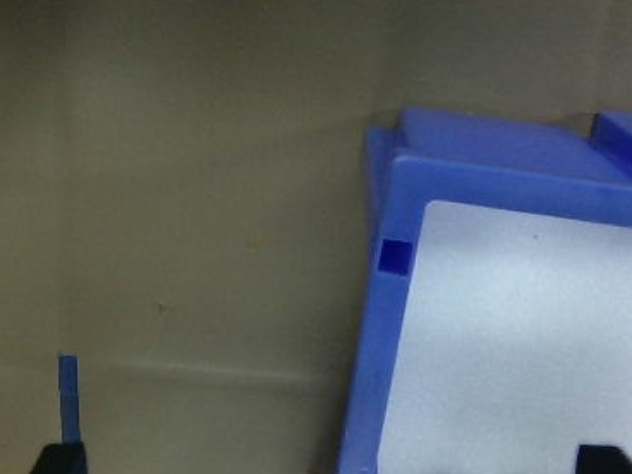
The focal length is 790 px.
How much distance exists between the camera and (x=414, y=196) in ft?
0.728

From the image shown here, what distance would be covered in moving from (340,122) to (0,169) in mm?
162

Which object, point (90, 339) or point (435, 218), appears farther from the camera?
point (90, 339)

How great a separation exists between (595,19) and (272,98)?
0.138m

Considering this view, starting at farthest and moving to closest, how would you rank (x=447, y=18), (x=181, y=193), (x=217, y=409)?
(x=217, y=409) > (x=181, y=193) > (x=447, y=18)

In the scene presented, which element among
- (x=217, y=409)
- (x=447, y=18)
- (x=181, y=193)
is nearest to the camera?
(x=447, y=18)

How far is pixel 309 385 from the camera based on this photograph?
1.297ft

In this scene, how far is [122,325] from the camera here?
390 millimetres

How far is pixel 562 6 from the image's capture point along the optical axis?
333mm

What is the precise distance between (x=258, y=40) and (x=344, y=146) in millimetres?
60

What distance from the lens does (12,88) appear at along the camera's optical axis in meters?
0.352

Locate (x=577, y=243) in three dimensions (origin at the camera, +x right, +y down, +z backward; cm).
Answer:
(11.4, 0.2, -35.9)

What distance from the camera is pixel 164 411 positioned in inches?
15.92

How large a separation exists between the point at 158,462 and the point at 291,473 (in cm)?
6.9

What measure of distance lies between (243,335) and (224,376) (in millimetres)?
25

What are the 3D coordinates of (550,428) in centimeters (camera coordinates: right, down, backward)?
(10.9, 8.9, -38.6)

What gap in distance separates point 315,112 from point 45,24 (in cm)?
12.6

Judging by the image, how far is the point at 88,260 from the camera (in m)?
0.379

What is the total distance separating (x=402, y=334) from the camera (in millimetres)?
370

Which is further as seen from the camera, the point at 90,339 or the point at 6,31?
the point at 90,339

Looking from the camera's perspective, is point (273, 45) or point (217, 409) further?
point (217, 409)

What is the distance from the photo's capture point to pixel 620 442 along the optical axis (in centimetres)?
38.5

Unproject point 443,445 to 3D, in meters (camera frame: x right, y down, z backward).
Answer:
(0.060, 0.099, -0.388)
